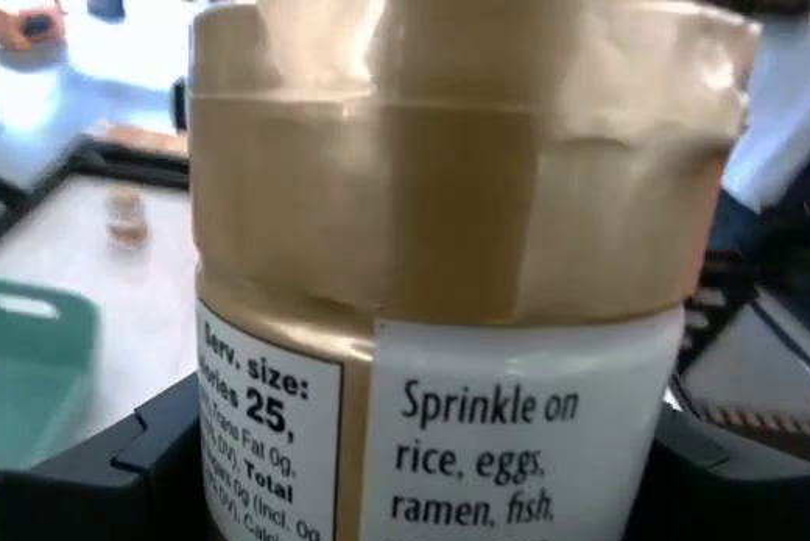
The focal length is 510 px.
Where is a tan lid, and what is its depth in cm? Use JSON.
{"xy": [452, 155], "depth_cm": 4.4}
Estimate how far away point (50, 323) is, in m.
0.389
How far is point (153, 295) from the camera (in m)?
0.509
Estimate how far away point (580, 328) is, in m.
0.050
